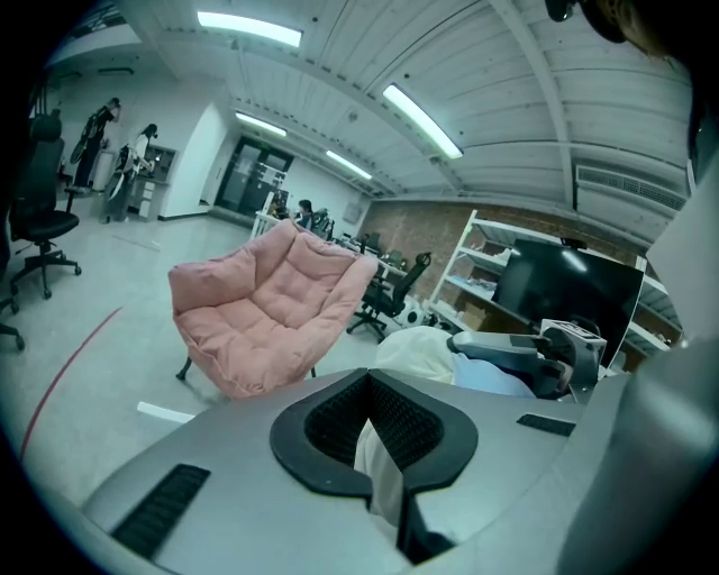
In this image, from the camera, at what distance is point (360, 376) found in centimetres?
9.5

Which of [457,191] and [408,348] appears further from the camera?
[457,191]

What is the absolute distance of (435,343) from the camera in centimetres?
14.8

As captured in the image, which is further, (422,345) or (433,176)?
(433,176)

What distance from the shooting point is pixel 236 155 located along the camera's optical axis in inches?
142.45

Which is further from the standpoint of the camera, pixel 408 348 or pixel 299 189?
pixel 299 189

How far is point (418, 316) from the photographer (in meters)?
2.401

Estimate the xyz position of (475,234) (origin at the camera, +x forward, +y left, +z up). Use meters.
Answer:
(2.419, -1.807, 0.838)

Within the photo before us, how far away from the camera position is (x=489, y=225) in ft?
5.893

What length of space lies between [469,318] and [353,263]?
162.0 centimetres

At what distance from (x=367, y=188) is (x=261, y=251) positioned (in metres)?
5.297

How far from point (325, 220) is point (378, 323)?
1950mm

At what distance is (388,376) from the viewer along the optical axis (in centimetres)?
9.5

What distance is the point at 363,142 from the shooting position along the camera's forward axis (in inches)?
116.54

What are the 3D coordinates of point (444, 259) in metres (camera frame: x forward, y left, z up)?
(2.935, -1.465, 0.473)

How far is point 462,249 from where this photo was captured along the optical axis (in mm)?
2041

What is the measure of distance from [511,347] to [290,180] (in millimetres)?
5815

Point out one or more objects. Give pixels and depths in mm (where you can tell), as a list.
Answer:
- cream cloth [380, 477]
- pink chair [264, 310]: 746 mm
